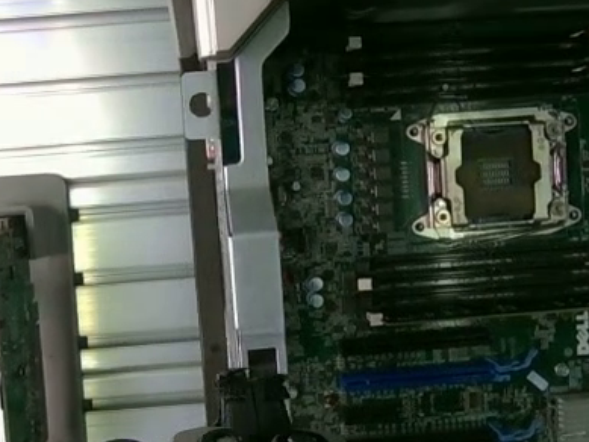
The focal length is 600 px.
Operator: Camera distance of the spot at pixel <68, 253>? In inches, please. No need to be exact. Just the number.
Robot: 14
Operator: Estimate the true distance between the gpu at <18, 354> and the spot at pixel <68, 253>. In inches, please. No need to be exact. Just the number.
Robot: 3
Operator: Let me know the depth of the gpu at <18, 354>. In inches, please. No need to be exact. Just the number.
Robot: 12
Operator: The spot at pixel <243, 245> vs the spot at pixel <423, 271>: is the first one nearer the camera? Yes or no?
Robot: yes
Operator: Tell me how far it is between the spot at pixel <507, 342> and the spot at pixel <108, 202>. In inches, please. No need to be exact. Just the number.
Robot: 10
Operator: In the actual world, the spot at pixel <423, 271> is how far from the spot at pixel <243, 245>? In inches, please. No need to be exact. Just the number.
Robot: 7
Operator: Distance of the spot at pixel <108, 202> from the lens? In inches, please. No need to be exact. Just the number.
Robot: 14
